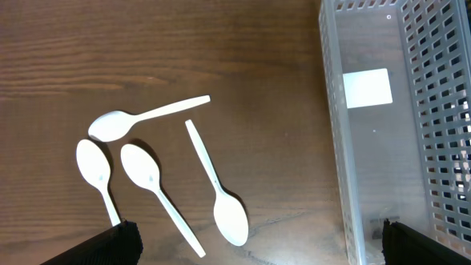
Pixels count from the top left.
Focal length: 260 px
hand lateral shift for the white spoon at (139, 164) ... 14.9 cm left
jaw tips to the white spoon at (139, 164) forward along the approach axis ... 21.1 cm
